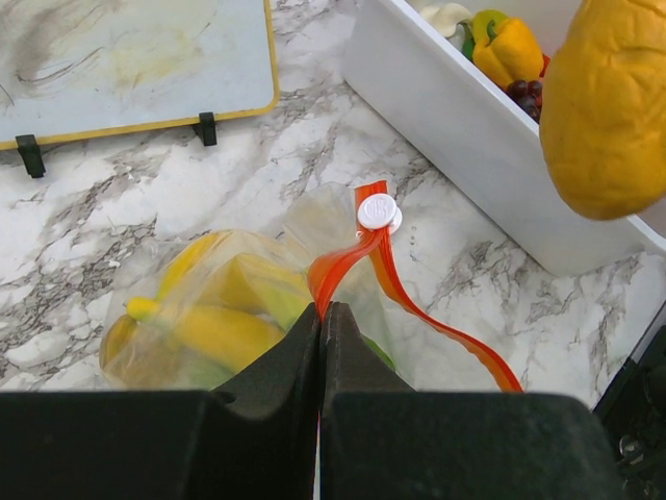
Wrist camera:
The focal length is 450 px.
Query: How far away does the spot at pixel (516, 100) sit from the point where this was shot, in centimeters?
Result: Roughly 51.8 cm.
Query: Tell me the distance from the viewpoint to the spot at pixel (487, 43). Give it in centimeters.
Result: Roughly 57.0 cm.
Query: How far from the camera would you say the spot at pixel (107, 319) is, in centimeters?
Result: Roughly 36.2 cm.
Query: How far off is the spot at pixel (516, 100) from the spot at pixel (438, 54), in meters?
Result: Roughly 0.159 m.
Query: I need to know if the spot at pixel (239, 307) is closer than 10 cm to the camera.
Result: No.
